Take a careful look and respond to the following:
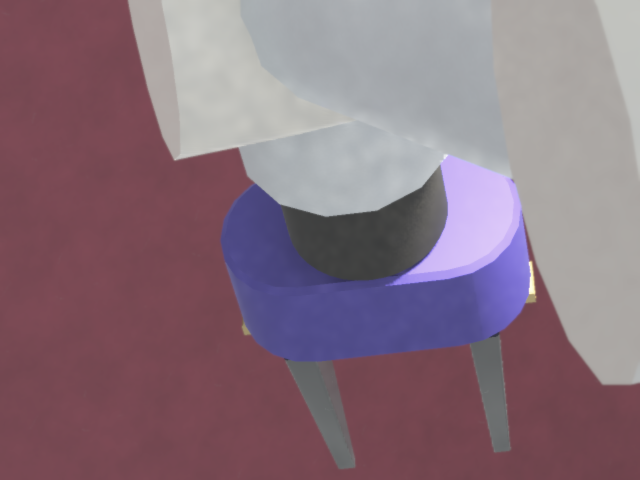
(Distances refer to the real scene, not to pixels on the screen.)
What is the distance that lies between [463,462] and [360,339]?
240.3 cm

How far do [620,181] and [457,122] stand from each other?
125 millimetres

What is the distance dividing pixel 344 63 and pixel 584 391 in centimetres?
268.6

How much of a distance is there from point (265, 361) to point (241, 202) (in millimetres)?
2211

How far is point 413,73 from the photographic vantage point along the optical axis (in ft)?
1.81

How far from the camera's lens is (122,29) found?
2.80 metres

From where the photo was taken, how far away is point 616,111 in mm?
412

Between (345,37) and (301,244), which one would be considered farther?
(301,244)

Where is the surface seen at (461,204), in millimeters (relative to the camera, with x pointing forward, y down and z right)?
(801, -11, 45)

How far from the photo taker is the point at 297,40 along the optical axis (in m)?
0.62

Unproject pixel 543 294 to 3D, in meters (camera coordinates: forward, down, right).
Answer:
(3.174, 0.068, 0.280)

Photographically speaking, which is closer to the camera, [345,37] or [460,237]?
[345,37]

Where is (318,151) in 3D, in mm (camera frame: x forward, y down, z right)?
(720, -25, 0)

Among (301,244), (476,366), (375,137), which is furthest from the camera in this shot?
(476,366)

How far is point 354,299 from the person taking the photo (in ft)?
2.61

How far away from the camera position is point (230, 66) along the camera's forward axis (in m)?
0.67

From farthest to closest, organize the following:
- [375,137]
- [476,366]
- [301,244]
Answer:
[476,366] → [301,244] → [375,137]

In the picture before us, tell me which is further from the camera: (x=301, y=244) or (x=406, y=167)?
(x=301, y=244)

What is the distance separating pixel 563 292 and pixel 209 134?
0.23 m

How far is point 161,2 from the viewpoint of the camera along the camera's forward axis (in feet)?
2.16

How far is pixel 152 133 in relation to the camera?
9.383ft

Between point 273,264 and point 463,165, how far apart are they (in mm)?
69

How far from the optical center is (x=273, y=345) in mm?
822
